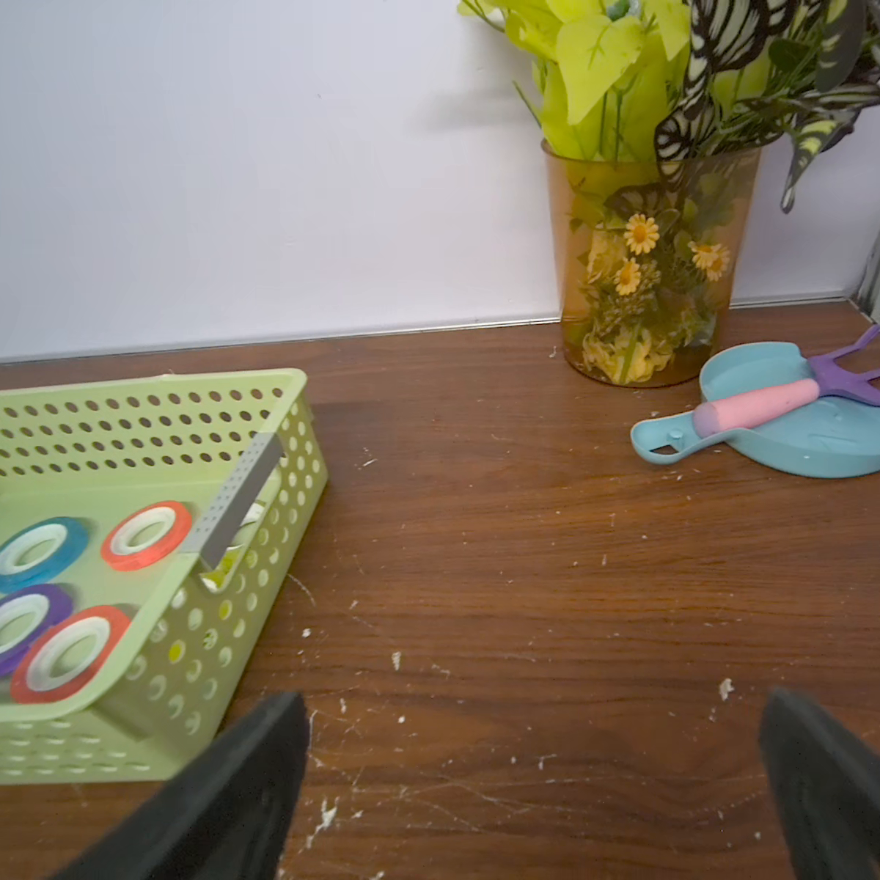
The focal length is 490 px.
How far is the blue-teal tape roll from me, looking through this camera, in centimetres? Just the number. 34.5
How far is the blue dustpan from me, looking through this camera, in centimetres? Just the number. 35.5
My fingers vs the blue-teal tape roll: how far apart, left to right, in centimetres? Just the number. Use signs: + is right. -33.7
